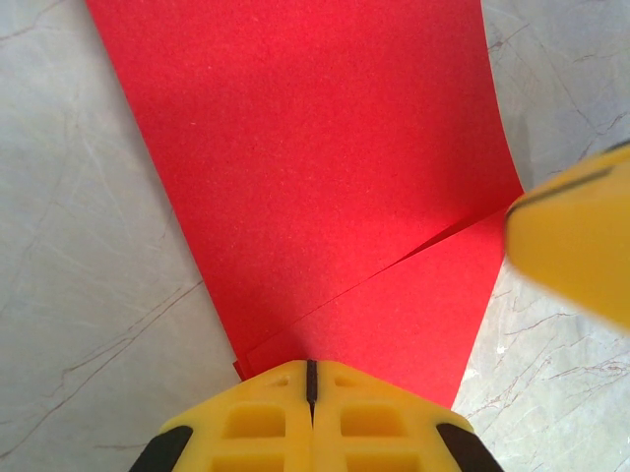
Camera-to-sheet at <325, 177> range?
Around 3.5 in.
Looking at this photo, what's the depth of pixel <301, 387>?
Around 3.0 in.
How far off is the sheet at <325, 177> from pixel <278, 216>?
Around 0.6 in.
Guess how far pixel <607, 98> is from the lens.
Around 5.3 in.
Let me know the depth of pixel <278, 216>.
Around 3.4 in.
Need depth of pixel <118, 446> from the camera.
Around 3.1 in.
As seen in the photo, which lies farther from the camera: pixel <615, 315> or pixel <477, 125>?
Pixel <477, 125>.
